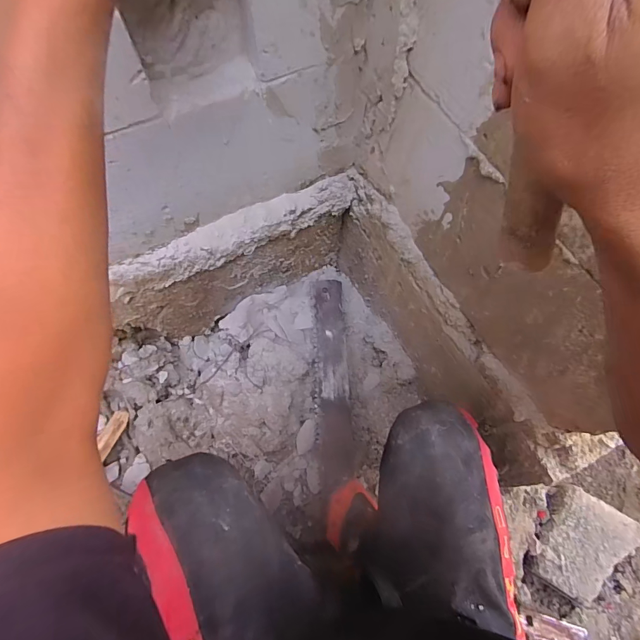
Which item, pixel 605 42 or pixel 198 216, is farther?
pixel 198 216

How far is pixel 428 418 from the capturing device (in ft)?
1.51

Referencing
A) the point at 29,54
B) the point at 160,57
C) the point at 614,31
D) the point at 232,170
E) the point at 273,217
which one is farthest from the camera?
the point at 273,217

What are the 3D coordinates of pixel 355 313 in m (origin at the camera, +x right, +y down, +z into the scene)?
(0.077, -0.012, 0.820)

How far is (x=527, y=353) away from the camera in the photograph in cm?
46.7

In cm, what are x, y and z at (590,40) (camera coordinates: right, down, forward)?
(7.5, -7.8, 10.9)

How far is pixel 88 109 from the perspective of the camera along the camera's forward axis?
0.20 m

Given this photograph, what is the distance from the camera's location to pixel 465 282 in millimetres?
523

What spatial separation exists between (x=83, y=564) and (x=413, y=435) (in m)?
0.36

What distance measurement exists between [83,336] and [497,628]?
1.661 ft

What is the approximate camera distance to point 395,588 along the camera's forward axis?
45.5cm

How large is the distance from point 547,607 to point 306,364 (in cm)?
68.3

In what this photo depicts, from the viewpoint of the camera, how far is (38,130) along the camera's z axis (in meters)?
0.18

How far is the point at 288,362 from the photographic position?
0.77m

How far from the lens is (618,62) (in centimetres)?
10.9

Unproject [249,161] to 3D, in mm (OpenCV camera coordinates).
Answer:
(-96, -217, 543)

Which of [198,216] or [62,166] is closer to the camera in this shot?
[62,166]

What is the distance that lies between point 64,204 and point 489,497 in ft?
1.59

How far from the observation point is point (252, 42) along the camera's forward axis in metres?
0.43

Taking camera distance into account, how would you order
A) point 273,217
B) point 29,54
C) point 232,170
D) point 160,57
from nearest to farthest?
1. point 29,54
2. point 160,57
3. point 232,170
4. point 273,217

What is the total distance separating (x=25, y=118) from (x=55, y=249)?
58mm

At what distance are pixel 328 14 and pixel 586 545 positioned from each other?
0.97 m
